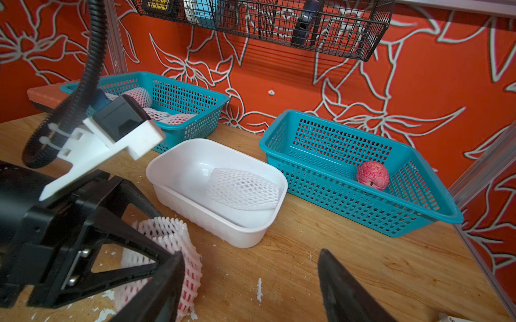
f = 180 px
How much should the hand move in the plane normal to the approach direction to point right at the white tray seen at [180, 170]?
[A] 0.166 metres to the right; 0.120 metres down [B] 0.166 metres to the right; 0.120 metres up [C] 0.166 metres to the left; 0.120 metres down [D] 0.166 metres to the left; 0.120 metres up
C
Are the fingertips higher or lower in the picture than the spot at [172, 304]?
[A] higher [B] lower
A
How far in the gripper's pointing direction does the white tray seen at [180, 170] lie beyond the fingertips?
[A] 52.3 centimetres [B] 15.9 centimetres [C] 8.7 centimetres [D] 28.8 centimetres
D
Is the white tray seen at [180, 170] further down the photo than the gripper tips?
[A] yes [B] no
B
